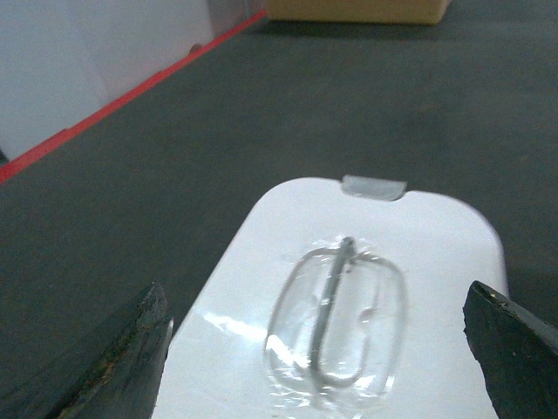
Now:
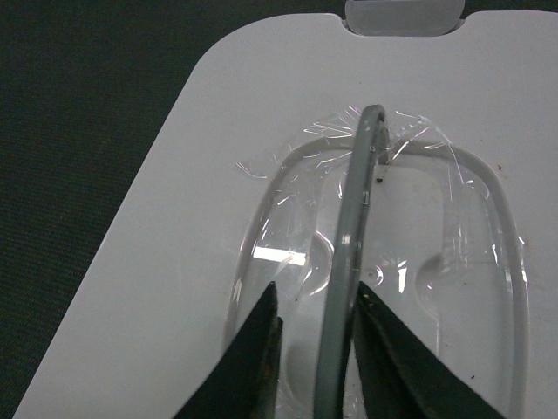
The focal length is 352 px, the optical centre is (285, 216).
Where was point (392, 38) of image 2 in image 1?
[363, 199]
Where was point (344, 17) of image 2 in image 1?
[341, 184]
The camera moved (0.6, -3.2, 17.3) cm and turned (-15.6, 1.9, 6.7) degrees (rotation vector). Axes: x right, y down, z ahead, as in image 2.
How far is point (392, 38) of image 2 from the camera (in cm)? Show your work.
Same point in image 1: (363, 199)
Lens distortion: small
Corrected for the turn = (363, 199) rotated by (15.6, -1.9, -6.7) degrees = (346, 91)
Disparity in y = 91 - 38 = 53 px
Pixels from centre = 91 - 216 = -125 px
Depth = (focal length · move down - pixels from centre · move ahead) / disparity = (352 · (-3.2) - (-125) · 17.3) / 53 = (-1126.4 - (-2162.5)) / 53 = 1036.1 / 53 = 19.5 cm
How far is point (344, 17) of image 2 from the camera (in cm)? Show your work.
Same point in image 1: (341, 184)
Lens distortion: small
Corrected for the turn = (341, 184) rotated by (15.6, -1.9, -6.7) degrees = (322, 77)
Disparity in y = 77 - 17 = 60 px
Pixels from centre = 77 - 216 = -139 px
Depth = (focal length · move down - pixels from centre · move ahead) / disparity = (352 · (-3.2) - (-139) · 17.3) / 60 = (-1126.4 - (-2404.7)) / 60 = 1278.3 / 60 = 21.3 cm
